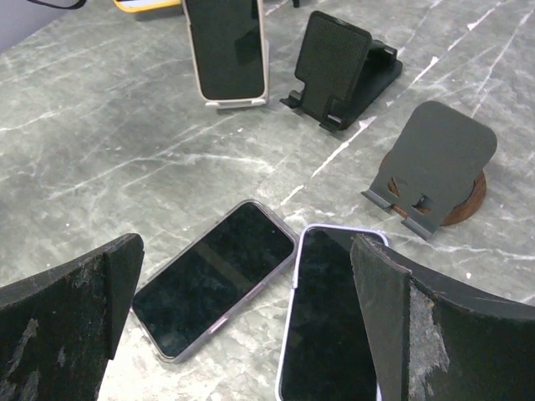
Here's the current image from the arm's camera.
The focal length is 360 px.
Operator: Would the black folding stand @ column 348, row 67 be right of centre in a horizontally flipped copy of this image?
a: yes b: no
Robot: b
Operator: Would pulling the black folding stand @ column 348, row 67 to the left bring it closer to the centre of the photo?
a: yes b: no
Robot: a
